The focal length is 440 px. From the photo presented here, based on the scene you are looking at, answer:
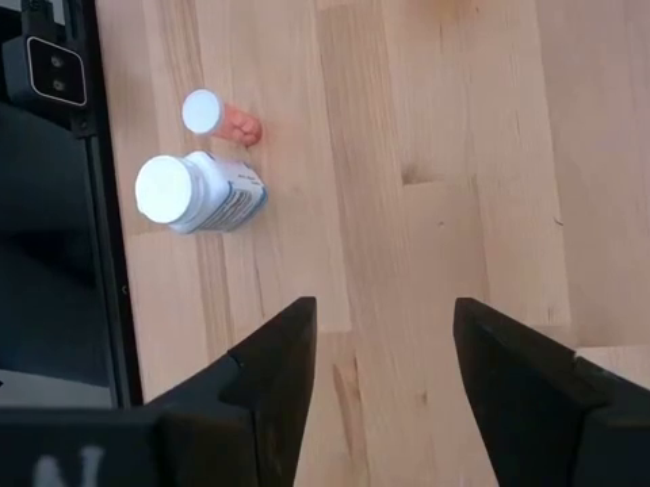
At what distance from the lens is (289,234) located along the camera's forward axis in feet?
1.06

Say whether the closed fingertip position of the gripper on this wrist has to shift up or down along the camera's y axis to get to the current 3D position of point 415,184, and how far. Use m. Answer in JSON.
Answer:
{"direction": "up", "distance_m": 0.058}

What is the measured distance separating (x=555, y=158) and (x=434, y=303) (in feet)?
0.40

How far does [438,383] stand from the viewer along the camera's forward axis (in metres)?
0.29

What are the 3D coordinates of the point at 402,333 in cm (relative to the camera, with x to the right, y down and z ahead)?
(5.4, 6.2, 30.0)

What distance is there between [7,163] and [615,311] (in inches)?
20.05

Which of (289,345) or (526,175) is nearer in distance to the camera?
(289,345)

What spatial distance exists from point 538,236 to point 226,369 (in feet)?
0.83

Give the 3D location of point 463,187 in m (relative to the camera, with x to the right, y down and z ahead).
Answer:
(0.091, -0.037, 0.283)

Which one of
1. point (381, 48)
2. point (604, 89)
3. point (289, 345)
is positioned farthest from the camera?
point (381, 48)

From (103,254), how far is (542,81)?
355 millimetres

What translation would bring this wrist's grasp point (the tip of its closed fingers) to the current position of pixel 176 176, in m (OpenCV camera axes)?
(-0.100, -0.057, 0.143)

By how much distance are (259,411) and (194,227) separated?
22.6cm

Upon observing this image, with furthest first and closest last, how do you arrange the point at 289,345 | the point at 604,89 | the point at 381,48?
the point at 381,48, the point at 604,89, the point at 289,345

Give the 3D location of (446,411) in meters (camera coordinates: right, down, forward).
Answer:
(0.083, 0.115, 0.294)

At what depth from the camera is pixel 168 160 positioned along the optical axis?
25.3 cm

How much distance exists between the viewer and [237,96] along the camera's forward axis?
330 millimetres

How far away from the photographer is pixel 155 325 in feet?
1.20

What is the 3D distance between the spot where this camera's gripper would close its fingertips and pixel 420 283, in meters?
0.19

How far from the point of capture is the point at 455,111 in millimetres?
282

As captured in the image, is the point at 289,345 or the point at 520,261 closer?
the point at 289,345

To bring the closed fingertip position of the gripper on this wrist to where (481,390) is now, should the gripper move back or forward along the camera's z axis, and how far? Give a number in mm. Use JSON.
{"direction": "back", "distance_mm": 22}

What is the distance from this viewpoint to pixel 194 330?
35.3cm

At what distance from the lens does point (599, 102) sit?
255 millimetres

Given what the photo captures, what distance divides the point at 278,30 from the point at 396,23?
0.283 ft

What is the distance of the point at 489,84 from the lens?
27.5 cm

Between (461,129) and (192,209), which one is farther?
(461,129)
